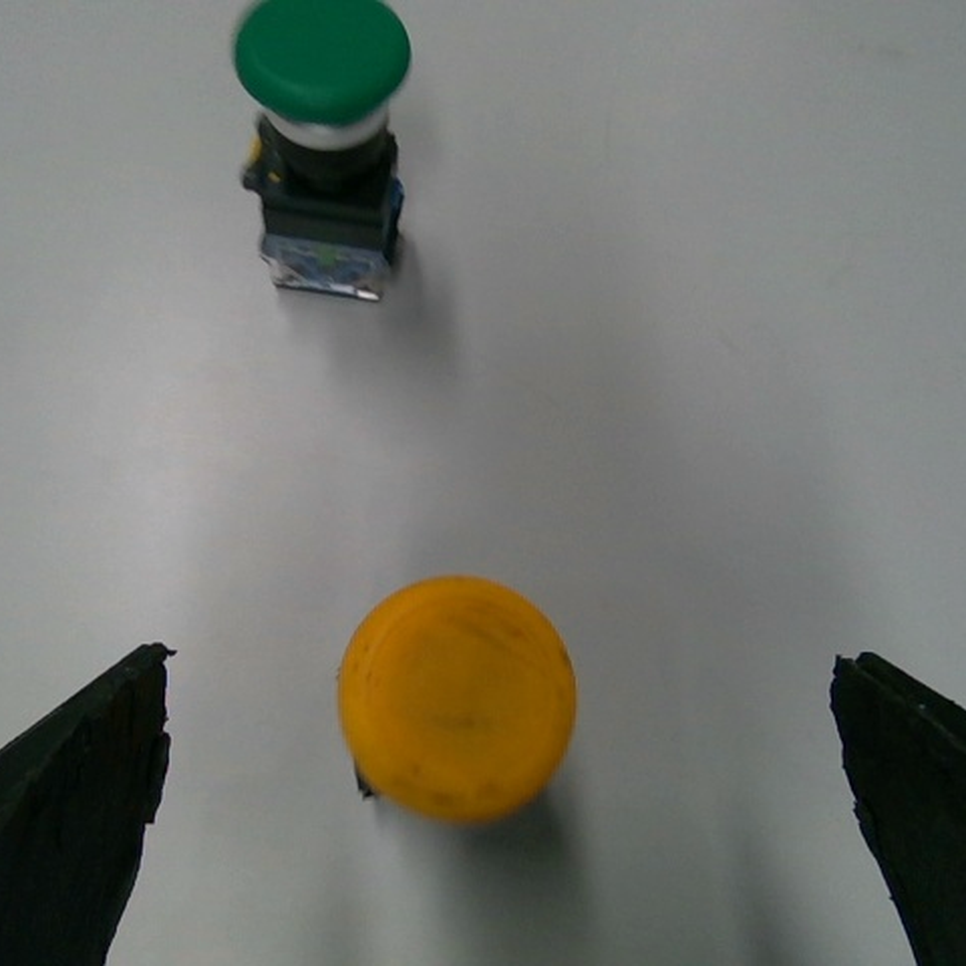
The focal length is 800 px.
the yellow button real width - 3.6 centimeters
camera range to the yellow button - 12.0 centimeters
direct distance the tabletop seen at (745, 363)–the yellow button seen at (457, 697) - 16.0 centimeters
the tabletop observed depth - 23.3 centimeters
